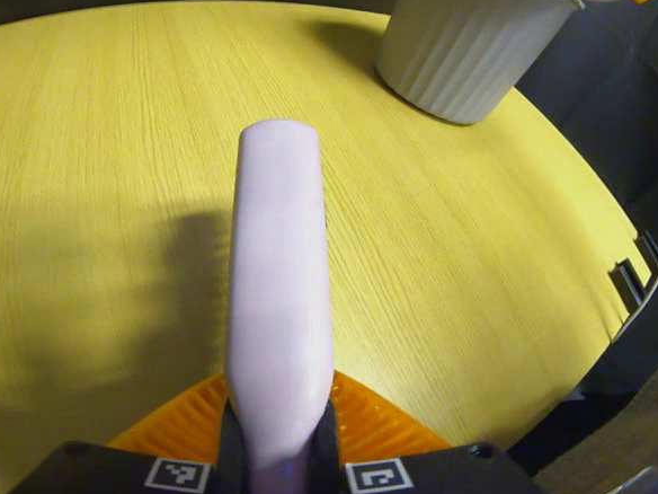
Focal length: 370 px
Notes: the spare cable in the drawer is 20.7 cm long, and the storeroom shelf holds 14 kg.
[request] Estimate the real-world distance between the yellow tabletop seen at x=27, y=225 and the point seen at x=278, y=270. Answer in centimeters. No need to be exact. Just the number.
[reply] 20
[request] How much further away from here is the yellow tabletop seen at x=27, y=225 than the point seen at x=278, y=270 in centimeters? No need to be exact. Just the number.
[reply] 6
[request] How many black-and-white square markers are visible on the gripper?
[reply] Two
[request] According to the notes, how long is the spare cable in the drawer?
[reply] The spare cable in the drawer is 20.7 cm long.
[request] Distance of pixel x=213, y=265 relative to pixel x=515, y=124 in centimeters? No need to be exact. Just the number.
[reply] 51
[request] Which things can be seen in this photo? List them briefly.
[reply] Tabletop, ribbed container, pale handle-like object, gripper fingers, square markers
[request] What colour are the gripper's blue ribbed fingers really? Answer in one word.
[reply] Orange
